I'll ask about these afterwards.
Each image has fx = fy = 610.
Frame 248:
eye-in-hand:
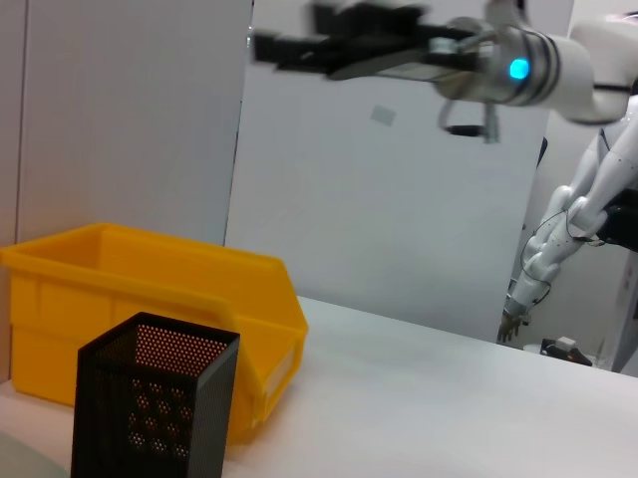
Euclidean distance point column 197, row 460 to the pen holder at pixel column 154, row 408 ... 44 mm.
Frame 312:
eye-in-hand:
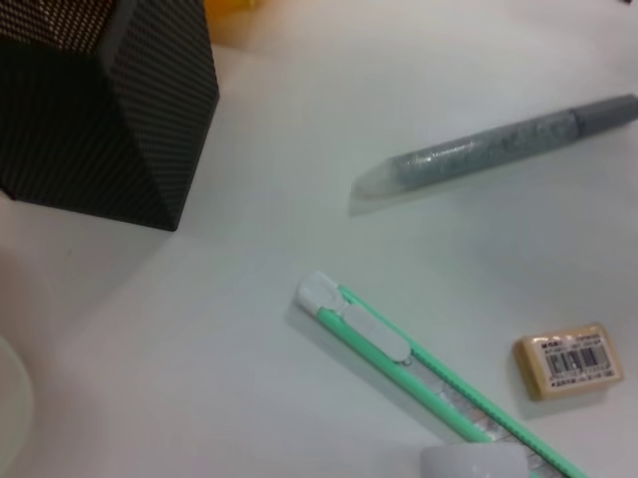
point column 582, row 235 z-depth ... 254 mm.
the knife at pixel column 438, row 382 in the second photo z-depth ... 226 mm.
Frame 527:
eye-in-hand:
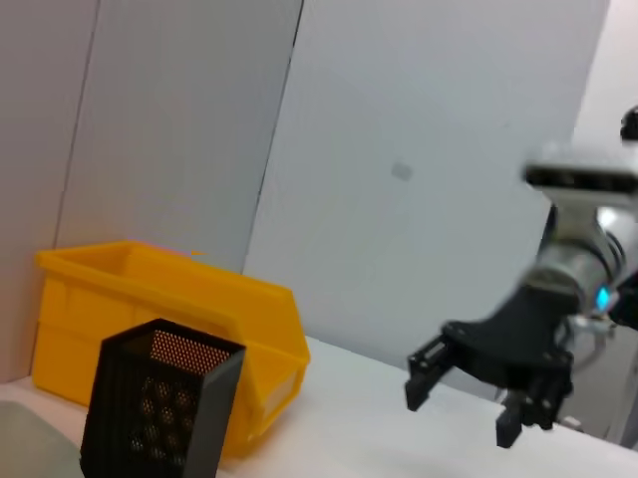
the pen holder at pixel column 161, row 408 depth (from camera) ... 370 mm.
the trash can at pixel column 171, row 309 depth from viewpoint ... 469 mm.
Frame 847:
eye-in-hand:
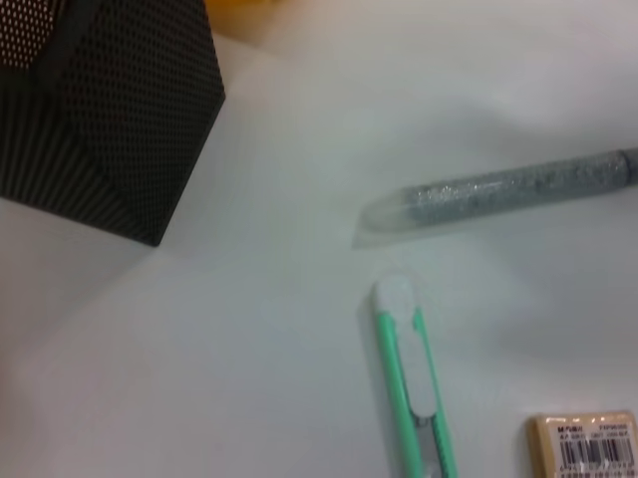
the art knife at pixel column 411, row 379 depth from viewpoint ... 207 mm.
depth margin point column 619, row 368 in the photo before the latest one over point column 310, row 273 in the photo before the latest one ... 1454 mm.
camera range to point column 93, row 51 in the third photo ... 512 mm.
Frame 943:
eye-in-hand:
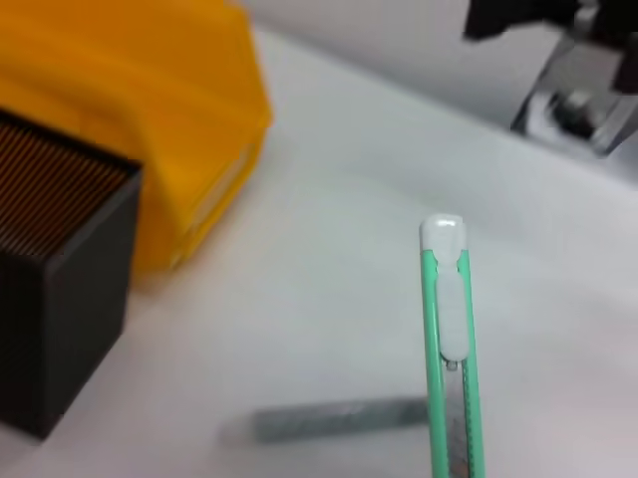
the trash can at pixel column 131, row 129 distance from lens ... 277 mm.
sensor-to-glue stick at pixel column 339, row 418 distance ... 307 mm.
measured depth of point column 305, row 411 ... 303 mm.
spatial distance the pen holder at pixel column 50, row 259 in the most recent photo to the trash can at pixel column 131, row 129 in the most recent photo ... 92 mm.
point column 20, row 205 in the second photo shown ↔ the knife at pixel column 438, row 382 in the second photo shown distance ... 181 mm.
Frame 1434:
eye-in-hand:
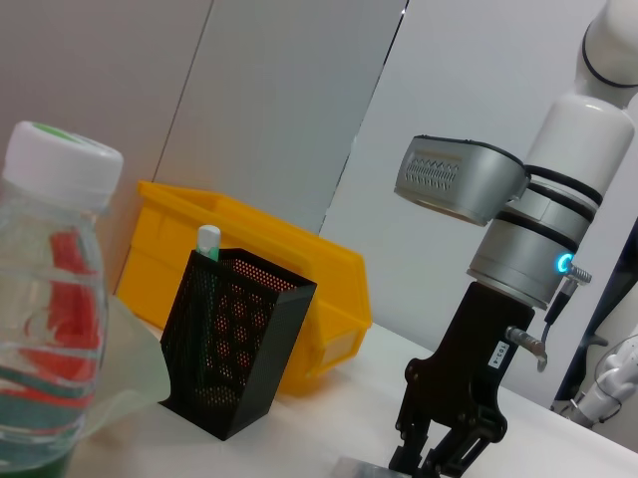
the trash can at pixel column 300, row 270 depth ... 483 mm.
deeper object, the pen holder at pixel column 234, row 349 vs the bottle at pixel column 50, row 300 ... The pen holder.
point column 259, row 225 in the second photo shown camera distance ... 251 mm.
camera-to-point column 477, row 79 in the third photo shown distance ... 808 mm.
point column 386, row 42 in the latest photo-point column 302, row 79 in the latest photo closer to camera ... Point column 302, row 79 in the latest photo.
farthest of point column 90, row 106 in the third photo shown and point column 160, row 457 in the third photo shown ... Point column 90, row 106 in the third photo shown.
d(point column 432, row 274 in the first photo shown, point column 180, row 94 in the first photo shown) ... 398 mm.
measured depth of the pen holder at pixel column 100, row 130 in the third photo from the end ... 156 mm.
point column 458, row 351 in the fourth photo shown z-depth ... 211 mm.
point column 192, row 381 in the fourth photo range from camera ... 207 mm.
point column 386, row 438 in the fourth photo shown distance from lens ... 201 mm.
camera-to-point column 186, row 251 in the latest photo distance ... 529 mm.
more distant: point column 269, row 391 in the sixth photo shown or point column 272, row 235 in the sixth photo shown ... Point column 272, row 235 in the sixth photo shown.
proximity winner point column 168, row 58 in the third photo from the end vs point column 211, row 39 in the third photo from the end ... Point column 168, row 58 in the third photo from the end.
